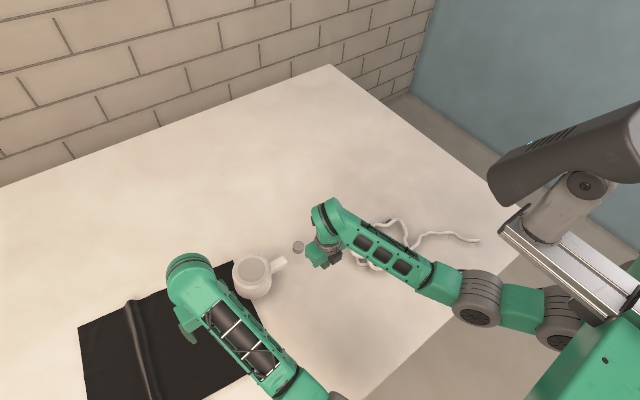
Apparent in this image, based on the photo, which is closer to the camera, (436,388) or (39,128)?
(39,128)

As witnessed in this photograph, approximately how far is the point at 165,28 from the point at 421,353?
1.882 meters

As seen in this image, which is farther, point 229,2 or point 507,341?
point 507,341

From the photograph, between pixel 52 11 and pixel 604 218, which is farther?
pixel 604 218

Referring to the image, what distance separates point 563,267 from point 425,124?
2.535 meters

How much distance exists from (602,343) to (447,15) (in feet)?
8.485

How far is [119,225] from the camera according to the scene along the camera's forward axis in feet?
3.890

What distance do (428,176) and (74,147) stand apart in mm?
1553

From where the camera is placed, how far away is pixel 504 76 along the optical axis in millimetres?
2294

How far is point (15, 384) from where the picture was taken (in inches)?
34.81

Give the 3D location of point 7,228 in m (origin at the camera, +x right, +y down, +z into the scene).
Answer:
(-1.038, 0.095, 1.155)

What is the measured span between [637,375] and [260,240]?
3.249ft

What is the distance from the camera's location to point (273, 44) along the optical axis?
1.849 metres

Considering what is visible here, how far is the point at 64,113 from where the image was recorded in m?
1.438

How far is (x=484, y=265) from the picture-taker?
1.171m

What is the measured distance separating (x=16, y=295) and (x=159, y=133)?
750 millimetres

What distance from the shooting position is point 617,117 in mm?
298

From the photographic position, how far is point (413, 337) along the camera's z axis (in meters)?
1.012

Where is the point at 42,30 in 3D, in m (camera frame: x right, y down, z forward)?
(-0.972, -0.594, 1.217)

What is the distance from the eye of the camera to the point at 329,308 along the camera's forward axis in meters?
1.051

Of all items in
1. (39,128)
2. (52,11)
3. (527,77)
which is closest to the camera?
(52,11)

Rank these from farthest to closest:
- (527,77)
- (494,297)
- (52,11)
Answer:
(527,77), (52,11), (494,297)

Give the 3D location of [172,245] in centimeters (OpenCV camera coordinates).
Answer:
(-48.8, 15.1, 115.1)
